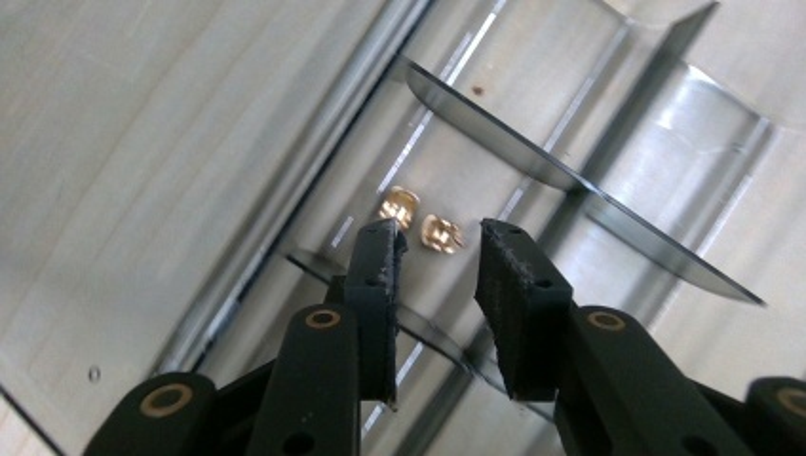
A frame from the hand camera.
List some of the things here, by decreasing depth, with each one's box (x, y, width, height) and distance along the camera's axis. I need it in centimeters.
small brass fitting: [378, 186, 42, 44], 13.3 cm
small brass fitting: [420, 215, 44, 40], 13.3 cm

